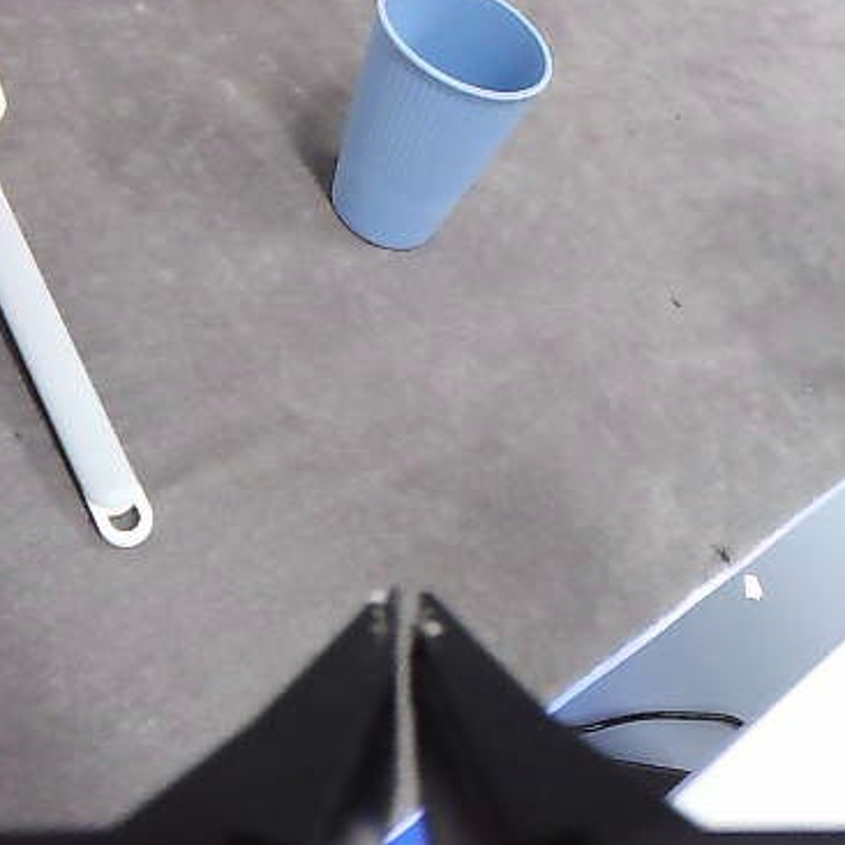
Question: If the arm picks up objects in order from the left of the image to the right, which does it grab first, the handle or the cup?
Answer: the handle

Question: Imagine showing someone this image flipped left-to-right; which object would they see farther right, the handle or the cup?
Answer: the handle

